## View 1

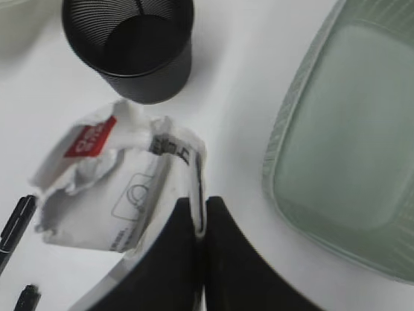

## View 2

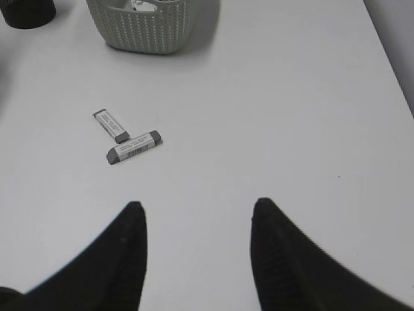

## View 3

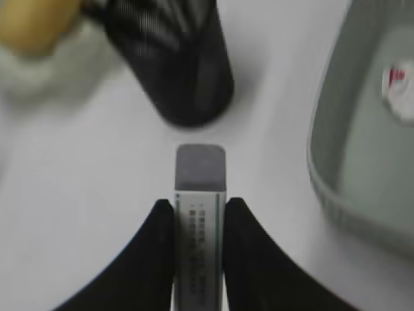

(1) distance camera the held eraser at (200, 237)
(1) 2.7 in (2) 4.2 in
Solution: 2
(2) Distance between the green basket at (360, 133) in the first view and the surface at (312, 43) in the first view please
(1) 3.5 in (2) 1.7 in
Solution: 1
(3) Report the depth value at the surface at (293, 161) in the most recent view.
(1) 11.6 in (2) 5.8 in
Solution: 1
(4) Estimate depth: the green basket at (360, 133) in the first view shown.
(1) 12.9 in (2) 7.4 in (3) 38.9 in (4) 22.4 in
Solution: 1
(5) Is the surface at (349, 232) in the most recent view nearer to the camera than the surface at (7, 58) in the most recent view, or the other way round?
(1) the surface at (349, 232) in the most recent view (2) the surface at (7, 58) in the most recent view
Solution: 1
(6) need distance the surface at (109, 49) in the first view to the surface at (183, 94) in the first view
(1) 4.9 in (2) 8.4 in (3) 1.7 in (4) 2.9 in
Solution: 4
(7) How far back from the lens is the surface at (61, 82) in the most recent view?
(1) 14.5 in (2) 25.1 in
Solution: 1
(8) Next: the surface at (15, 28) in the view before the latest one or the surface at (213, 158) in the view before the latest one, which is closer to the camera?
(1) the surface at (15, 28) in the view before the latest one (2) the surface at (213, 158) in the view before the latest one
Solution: 2
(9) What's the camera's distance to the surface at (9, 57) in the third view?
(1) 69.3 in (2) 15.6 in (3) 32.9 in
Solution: 2
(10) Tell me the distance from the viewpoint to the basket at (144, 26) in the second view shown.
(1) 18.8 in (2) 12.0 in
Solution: 1
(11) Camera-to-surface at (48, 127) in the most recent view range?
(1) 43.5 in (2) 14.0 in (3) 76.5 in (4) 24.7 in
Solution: 2
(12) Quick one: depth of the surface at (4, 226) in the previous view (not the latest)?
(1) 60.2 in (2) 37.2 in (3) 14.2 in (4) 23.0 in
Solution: 3
